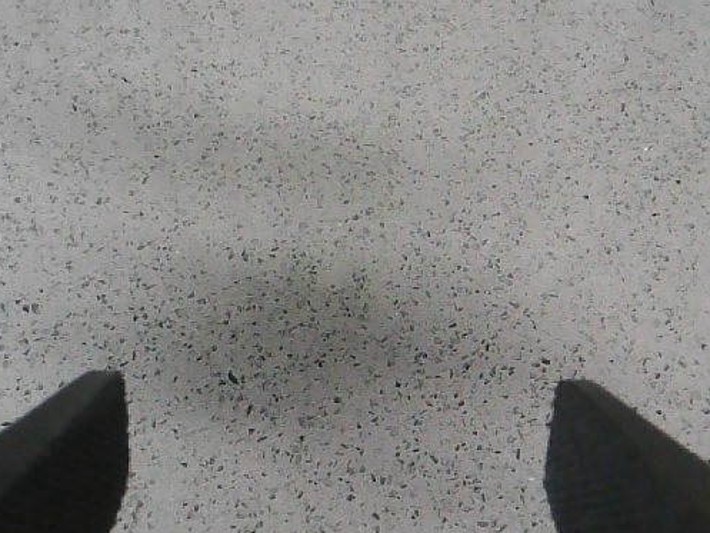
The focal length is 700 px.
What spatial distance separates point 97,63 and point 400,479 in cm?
22.3

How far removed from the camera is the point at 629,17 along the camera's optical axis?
33.7cm

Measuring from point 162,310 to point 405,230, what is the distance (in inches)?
4.03

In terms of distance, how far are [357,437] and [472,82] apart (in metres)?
0.167

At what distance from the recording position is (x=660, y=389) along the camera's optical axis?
0.269m

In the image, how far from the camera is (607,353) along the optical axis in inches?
10.75

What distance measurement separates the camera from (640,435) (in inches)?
3.76

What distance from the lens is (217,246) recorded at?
0.935 ft

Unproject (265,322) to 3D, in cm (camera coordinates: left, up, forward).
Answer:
(3.5, -2.2, 27.3)

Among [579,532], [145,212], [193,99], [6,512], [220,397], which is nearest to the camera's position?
[6,512]

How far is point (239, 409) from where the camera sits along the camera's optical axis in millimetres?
260

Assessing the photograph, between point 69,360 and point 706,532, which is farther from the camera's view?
point 69,360

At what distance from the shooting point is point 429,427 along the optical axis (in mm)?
259

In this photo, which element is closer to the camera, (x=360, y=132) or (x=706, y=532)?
(x=706, y=532)

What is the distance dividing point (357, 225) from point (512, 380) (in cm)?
8.7

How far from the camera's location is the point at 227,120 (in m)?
0.308

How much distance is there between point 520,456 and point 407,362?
52 mm

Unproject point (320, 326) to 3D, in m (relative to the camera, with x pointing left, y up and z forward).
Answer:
(0.013, -0.023, 0.273)

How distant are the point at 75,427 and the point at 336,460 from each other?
17.2 centimetres

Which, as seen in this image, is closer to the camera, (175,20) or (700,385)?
(700,385)

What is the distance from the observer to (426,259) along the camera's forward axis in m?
0.286

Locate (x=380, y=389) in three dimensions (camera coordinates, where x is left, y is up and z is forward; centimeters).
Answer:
(-1.0, -4.6, 26.4)

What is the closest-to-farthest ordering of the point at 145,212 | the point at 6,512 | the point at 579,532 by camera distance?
the point at 6,512
the point at 579,532
the point at 145,212
